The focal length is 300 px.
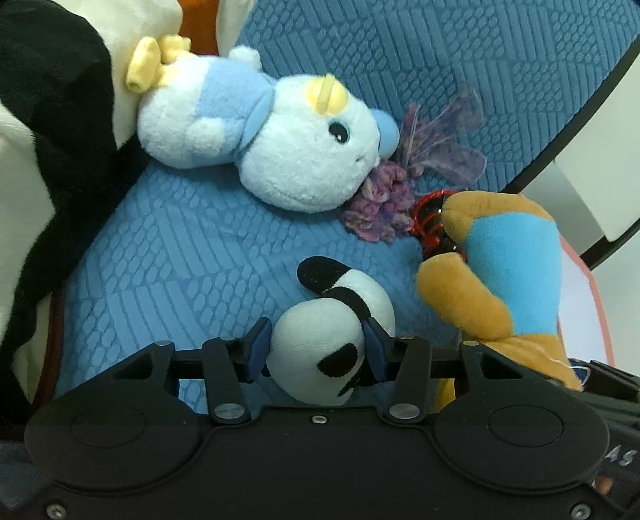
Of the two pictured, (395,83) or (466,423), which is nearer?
(466,423)

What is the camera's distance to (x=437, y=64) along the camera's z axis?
0.228 meters

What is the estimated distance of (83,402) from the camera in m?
0.052

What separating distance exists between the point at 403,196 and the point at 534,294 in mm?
207

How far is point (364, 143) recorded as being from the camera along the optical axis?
0.742ft

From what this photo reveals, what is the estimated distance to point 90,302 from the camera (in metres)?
0.164

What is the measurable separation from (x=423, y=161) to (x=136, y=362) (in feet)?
1.045

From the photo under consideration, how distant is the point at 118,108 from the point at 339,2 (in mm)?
211

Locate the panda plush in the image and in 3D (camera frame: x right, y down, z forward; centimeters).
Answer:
(328, 344), at (0.4, 3.9, 13.5)

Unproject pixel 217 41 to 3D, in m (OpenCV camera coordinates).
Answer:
(-0.129, -0.273, 0.287)

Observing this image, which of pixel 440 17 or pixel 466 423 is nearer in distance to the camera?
pixel 466 423

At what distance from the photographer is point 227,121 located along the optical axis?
19.5 centimetres

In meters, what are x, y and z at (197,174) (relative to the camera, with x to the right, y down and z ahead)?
(-0.111, -0.077, 0.250)

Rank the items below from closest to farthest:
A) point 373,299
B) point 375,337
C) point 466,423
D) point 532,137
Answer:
point 466,423 → point 375,337 → point 373,299 → point 532,137

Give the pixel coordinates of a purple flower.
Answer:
(384, 204)

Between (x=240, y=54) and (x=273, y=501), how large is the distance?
30.0 cm

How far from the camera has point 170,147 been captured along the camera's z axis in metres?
0.197

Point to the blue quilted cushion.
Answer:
[192, 256]

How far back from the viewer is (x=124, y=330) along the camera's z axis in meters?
0.169

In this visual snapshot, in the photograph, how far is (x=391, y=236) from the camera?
1.049 ft
